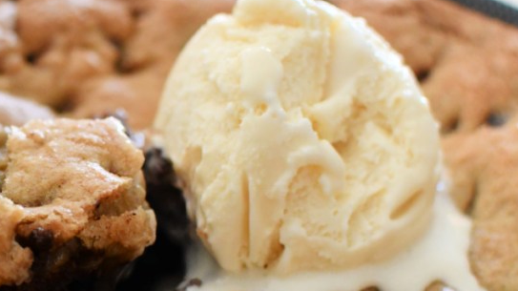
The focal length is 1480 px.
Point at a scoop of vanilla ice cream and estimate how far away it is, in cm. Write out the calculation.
Location: (298, 136)
Opposite edges: (210, 19), (388, 254)
Size in pixels = √((388 - 210)² + (254 - 19)²) = 295 px
Actual size ≈ 5.8 cm
Depth = focal length · actual size / size in pixels = 1480 · 5.8 / 295 = 29.1 cm
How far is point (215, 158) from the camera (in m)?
0.29
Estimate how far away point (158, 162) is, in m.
0.30
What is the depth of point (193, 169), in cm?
29.5
